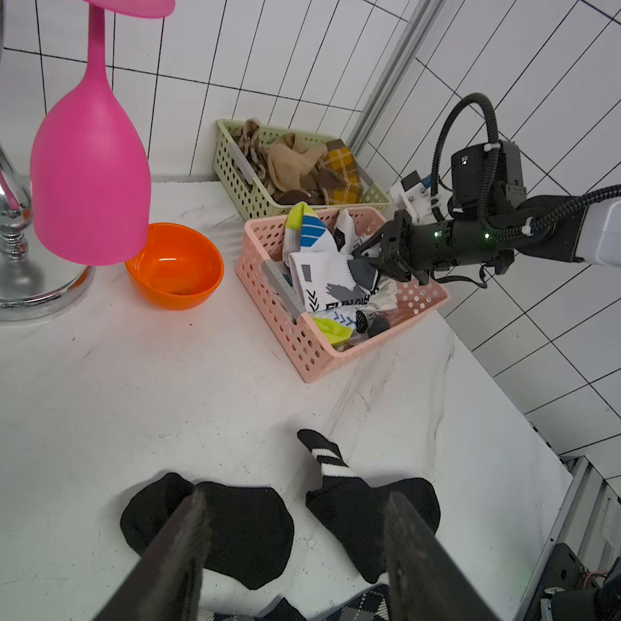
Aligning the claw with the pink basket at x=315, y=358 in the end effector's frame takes 40 mm to the right and 144 mm down.
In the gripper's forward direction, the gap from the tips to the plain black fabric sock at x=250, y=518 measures 144 mm.
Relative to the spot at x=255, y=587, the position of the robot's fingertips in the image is higher.
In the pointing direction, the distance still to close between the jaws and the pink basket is 281 mm.
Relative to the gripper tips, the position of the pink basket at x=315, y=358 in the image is higher.
